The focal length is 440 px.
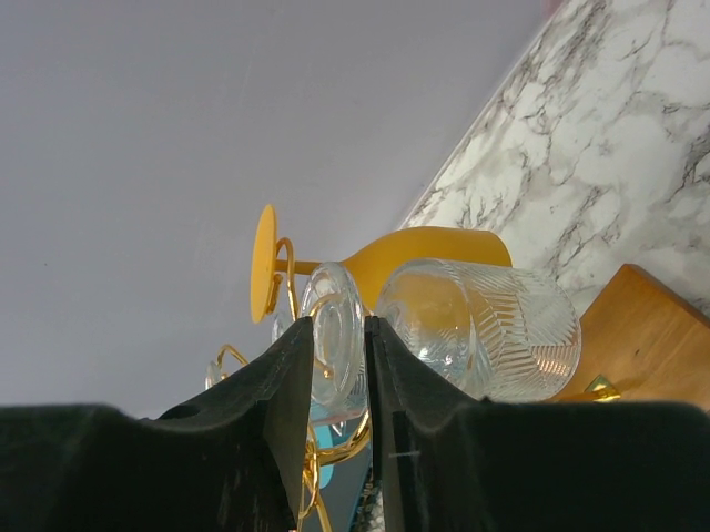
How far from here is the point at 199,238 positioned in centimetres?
62.9

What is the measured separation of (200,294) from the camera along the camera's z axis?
29.10 inches

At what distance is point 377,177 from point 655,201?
34.7 centimetres

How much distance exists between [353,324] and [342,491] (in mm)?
726

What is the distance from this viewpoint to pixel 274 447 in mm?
83

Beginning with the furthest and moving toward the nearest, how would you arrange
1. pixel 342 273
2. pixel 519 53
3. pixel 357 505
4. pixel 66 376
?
pixel 66 376, pixel 357 505, pixel 519 53, pixel 342 273

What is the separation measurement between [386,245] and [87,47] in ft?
1.10

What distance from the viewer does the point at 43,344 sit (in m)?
0.72

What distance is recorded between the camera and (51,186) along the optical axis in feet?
1.61

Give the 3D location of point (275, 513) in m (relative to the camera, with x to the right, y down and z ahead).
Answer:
(-0.016, 0.048, 0.085)

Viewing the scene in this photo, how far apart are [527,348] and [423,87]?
1.385ft

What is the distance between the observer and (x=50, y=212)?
0.52 meters

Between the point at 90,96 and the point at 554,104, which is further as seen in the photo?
the point at 554,104

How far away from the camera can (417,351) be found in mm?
175

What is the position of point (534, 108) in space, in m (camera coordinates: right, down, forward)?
(0.200, -0.184, 0.493)

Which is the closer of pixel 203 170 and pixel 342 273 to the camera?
pixel 342 273

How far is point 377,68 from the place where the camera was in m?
0.48

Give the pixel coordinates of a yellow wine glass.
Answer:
[427, 249]
